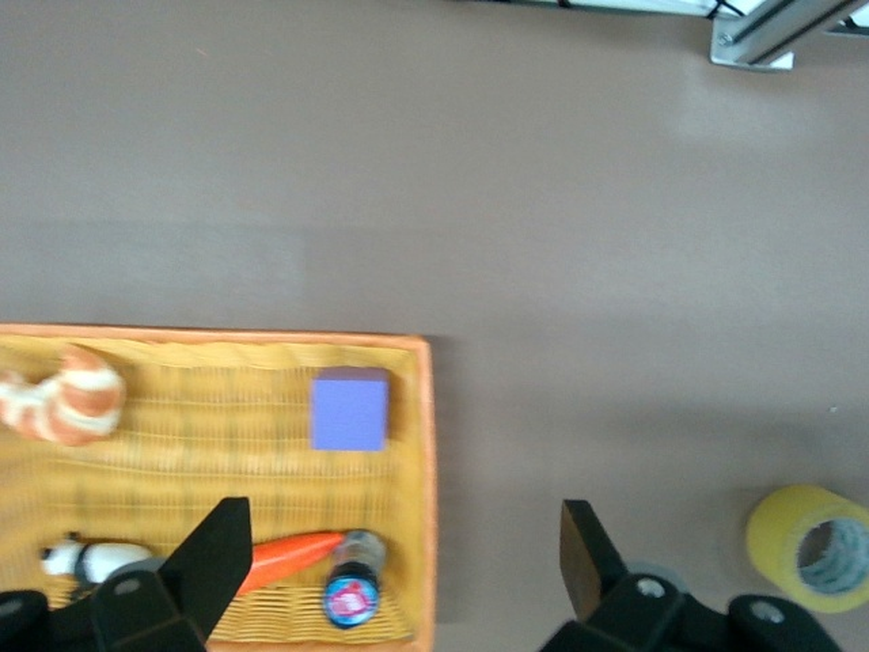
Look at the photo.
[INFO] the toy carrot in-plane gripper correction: Left: 5.3 inches, down: 6.7 inches.
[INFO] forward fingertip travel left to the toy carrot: 12.0 inches.
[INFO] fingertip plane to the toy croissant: 10.7 inches.
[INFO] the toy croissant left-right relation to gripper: Left.
